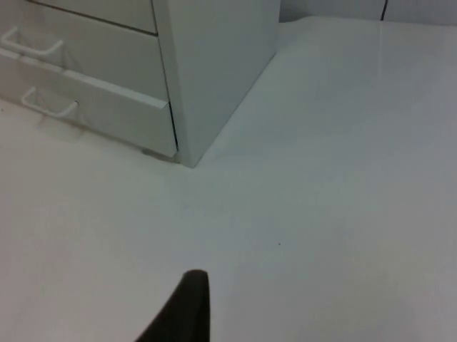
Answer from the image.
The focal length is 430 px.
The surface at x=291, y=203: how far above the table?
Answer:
0.0 cm.
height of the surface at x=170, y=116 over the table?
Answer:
7.5 cm.
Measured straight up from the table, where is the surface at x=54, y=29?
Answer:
14.5 cm.
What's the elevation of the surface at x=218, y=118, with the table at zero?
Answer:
2.5 cm.
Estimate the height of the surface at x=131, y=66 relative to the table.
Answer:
12.5 cm.
